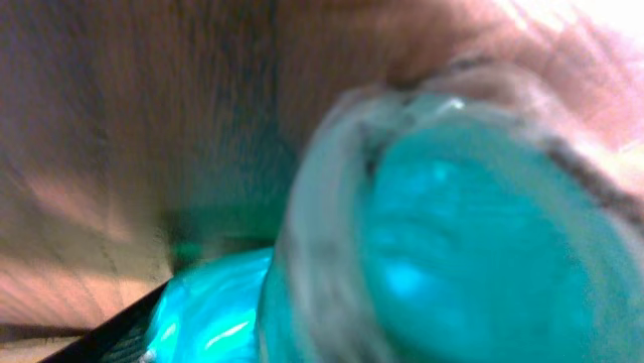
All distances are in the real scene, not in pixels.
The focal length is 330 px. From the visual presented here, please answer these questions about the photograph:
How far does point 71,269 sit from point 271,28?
0.09 meters

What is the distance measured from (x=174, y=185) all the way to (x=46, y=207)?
0.092 ft

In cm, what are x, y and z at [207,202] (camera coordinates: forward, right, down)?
(6.2, -2.1, 0.4)

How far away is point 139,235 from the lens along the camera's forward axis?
7.1cm

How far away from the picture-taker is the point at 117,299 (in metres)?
0.11

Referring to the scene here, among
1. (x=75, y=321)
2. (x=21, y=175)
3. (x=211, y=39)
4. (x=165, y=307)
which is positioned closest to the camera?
(x=211, y=39)

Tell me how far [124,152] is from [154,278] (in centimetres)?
5.9

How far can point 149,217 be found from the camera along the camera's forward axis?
0.215 feet

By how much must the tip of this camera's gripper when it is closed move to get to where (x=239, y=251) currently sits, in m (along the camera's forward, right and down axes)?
(-0.014, -0.019, -0.017)

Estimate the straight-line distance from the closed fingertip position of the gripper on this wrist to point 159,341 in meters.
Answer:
0.04

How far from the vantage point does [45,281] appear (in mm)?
97

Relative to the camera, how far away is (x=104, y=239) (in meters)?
0.07

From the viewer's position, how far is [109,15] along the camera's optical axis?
0.03 m

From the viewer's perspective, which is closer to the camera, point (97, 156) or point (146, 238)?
point (97, 156)

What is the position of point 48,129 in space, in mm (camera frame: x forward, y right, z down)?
(46, -38, -7)

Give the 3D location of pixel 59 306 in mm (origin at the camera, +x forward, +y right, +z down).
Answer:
(119, -96, 46)

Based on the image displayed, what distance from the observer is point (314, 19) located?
3.4 centimetres

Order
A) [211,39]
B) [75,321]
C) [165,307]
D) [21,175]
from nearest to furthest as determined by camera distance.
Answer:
[211,39] → [21,175] → [165,307] → [75,321]

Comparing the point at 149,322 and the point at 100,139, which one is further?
the point at 149,322

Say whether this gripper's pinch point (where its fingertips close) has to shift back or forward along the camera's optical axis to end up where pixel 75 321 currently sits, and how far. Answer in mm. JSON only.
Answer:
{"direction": "forward", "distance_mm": 44}

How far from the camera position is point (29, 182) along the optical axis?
56mm

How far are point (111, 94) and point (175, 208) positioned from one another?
0.03 meters

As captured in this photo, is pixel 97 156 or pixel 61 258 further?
pixel 61 258

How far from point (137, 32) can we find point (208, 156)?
2.1 centimetres

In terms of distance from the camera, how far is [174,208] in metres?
0.06

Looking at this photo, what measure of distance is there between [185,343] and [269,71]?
66 mm
